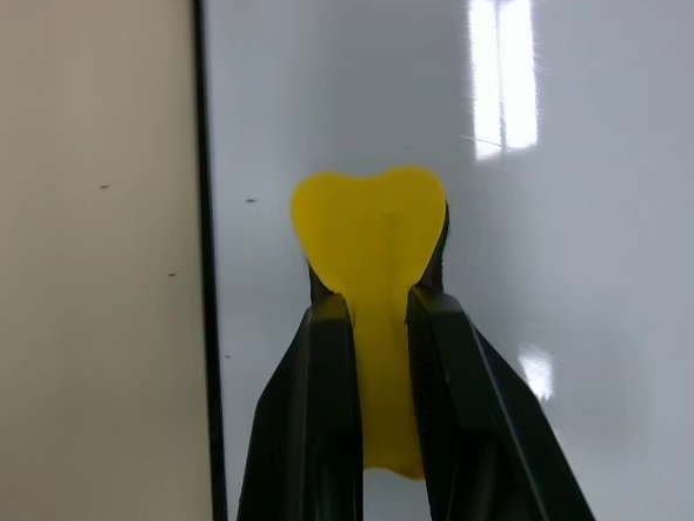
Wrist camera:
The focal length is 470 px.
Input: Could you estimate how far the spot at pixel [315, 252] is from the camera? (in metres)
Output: ~0.100 m
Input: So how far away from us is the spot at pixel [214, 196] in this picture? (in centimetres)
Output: ~13.4 cm
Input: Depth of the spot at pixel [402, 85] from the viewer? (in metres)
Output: ~0.134 m
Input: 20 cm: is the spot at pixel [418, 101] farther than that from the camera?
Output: No
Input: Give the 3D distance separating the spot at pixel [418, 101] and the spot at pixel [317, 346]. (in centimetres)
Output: ~8.8 cm
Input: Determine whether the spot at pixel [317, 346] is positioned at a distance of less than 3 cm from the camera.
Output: No
